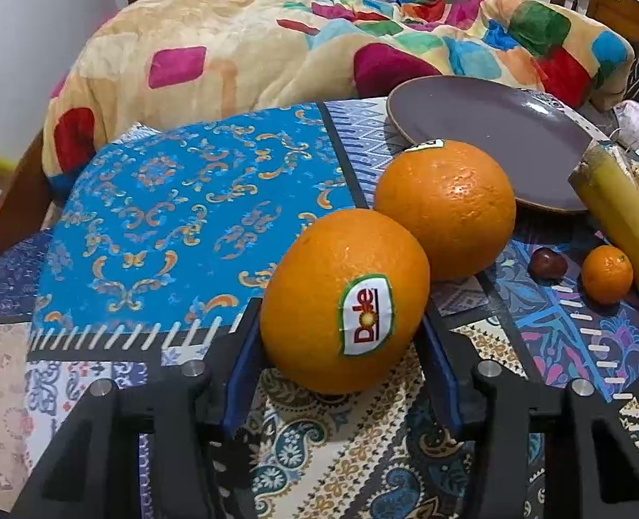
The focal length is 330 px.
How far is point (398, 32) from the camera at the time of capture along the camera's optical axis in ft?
1.676

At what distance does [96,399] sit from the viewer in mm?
62

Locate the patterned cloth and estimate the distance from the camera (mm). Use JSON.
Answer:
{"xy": [138, 219], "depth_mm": 181}

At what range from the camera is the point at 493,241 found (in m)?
0.121

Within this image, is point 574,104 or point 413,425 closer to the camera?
point 413,425

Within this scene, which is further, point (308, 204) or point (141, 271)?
point (308, 204)

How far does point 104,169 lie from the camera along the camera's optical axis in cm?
21.2

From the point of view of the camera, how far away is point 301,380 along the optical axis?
96mm

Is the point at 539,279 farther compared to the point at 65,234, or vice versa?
the point at 65,234

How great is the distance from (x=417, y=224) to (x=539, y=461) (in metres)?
0.113

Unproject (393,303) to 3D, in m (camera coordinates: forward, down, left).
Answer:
(0.088, 0.012, -0.020)

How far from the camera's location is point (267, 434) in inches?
4.32

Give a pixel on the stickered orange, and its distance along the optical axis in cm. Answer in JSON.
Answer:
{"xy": [344, 299], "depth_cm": 8.6}

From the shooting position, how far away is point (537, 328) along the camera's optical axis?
0.129m

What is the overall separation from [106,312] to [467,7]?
0.984 m

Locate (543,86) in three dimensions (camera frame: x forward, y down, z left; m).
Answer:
(0.459, -0.321, -0.428)

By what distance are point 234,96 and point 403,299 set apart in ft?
1.314

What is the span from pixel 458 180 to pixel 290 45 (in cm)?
43.8

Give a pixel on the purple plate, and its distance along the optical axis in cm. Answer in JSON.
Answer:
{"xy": [492, 127], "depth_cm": 23.5}

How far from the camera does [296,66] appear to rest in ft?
1.344
